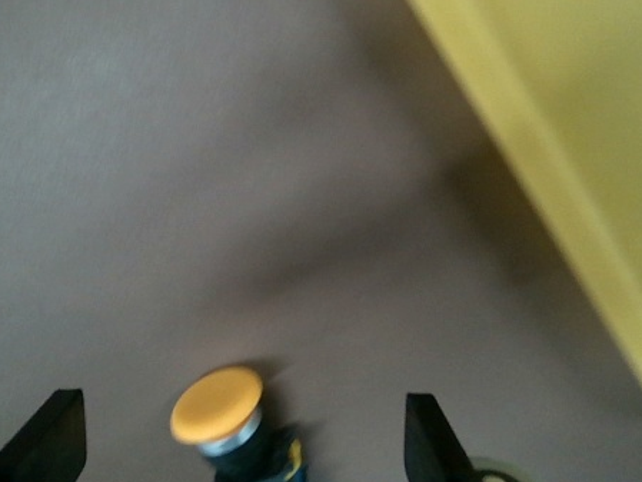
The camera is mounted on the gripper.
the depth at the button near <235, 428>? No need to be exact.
Depth: 9 in.
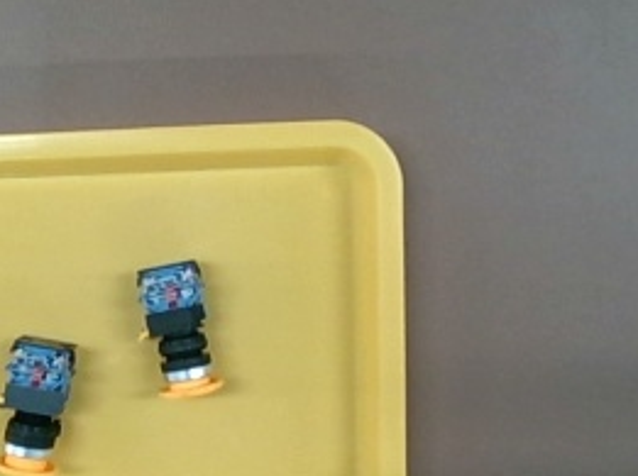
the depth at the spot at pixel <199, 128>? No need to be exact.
Depth: 21 in.
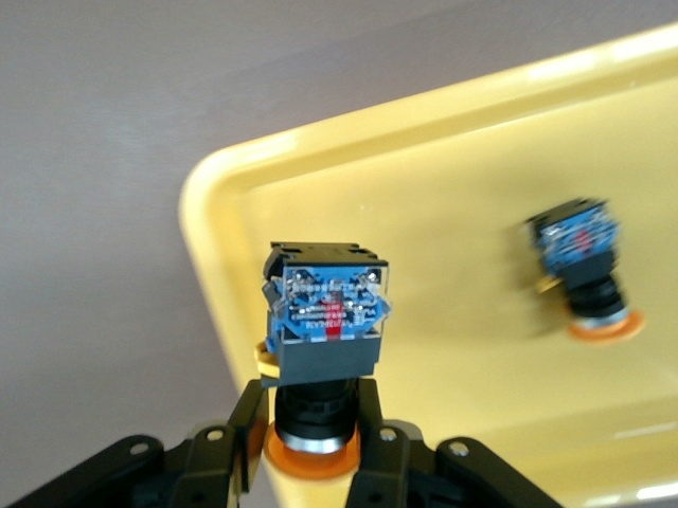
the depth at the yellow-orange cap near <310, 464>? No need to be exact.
Depth: 5 in.
